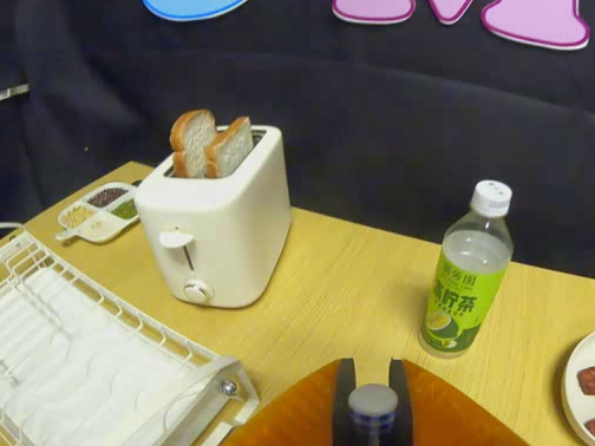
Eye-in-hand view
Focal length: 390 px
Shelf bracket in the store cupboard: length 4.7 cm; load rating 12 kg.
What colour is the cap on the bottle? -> The bottle's cap is white.
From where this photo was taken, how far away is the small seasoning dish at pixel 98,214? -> About 59.1 cm
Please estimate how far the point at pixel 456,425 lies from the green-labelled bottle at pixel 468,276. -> About 20.7 cm
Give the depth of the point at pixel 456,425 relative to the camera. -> About 8.5 cm
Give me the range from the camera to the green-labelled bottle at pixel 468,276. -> About 27.2 cm
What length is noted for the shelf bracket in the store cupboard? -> The shelf bracket's length is noted as 4.7 cm.
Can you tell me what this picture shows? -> It shows a wooden-looking tabletop set with kitchen things, seen from a robot's wrist or hand-held gripper, against a dark cloth backdrop.
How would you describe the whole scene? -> Several kitchen items are spread over a light wood-toned table, including a toaster holding bread, a drink bottle, a white wire rack and a sectioned dish of small grains or seasonings. A dark cloth hangs behind the table with a few colourful cut-out shapes near the top. Orange and black parts of the gripper poke in at the bottom.
